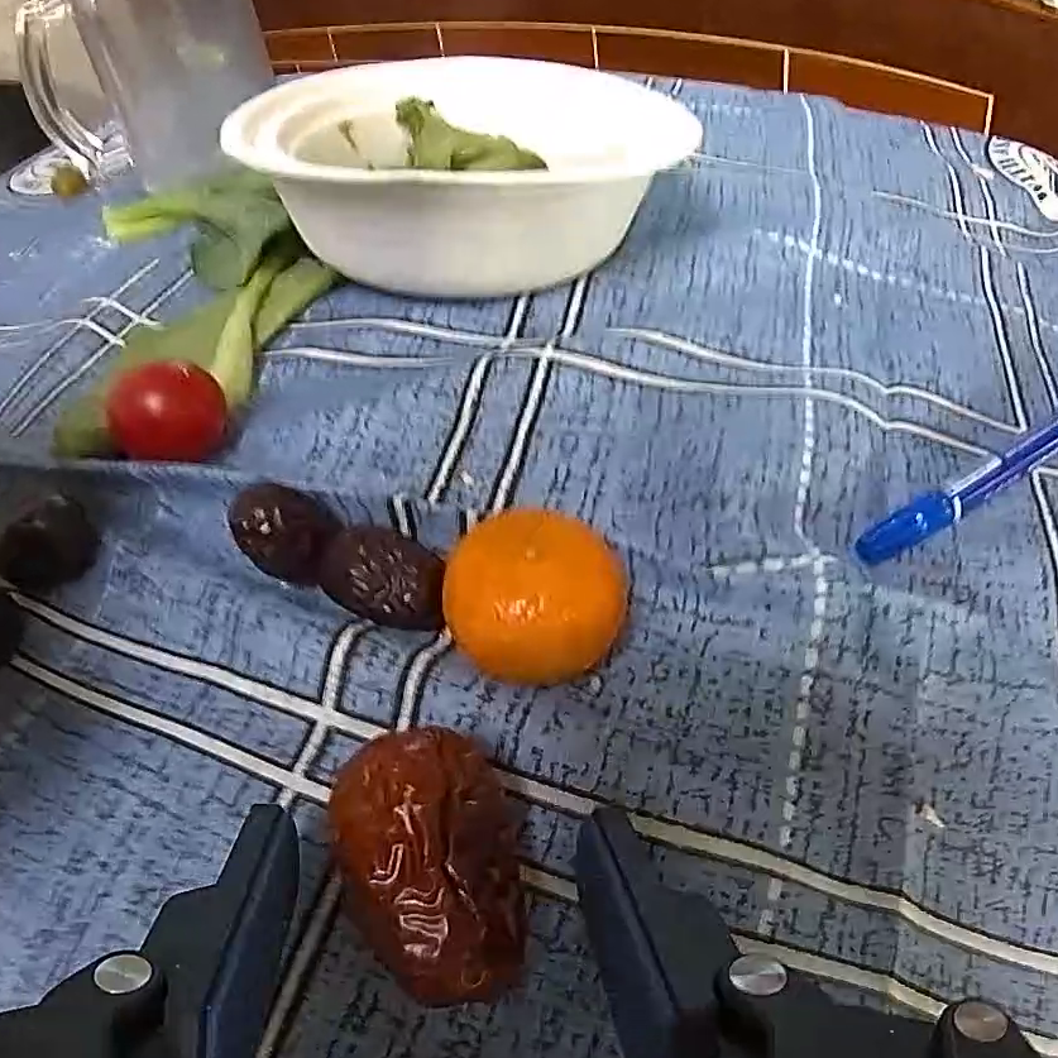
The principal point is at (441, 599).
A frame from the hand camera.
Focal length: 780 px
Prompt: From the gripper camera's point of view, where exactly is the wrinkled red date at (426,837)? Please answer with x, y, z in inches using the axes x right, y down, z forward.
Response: (0.0, 1.3, 4.4)

